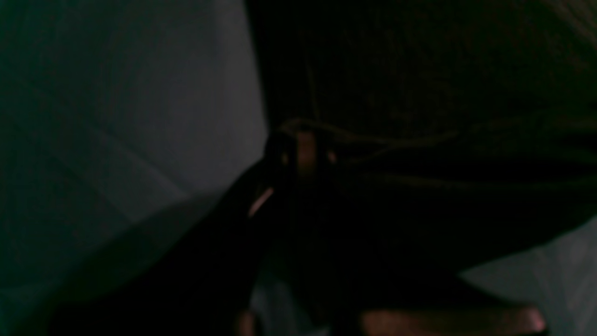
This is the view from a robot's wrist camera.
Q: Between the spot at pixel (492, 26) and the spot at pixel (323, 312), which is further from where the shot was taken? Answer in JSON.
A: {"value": "spot at pixel (492, 26)"}
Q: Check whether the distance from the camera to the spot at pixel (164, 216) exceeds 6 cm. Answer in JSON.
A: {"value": true}
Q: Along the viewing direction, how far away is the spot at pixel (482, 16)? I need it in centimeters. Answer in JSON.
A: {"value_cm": 19.7}
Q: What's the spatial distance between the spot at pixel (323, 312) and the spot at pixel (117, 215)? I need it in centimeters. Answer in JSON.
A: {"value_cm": 12.5}
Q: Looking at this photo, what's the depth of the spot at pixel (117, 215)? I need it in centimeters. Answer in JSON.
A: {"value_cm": 13.6}
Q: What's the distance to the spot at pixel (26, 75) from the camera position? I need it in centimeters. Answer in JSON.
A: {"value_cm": 13.7}
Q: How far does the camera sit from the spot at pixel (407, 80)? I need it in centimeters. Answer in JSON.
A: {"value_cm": 17.7}
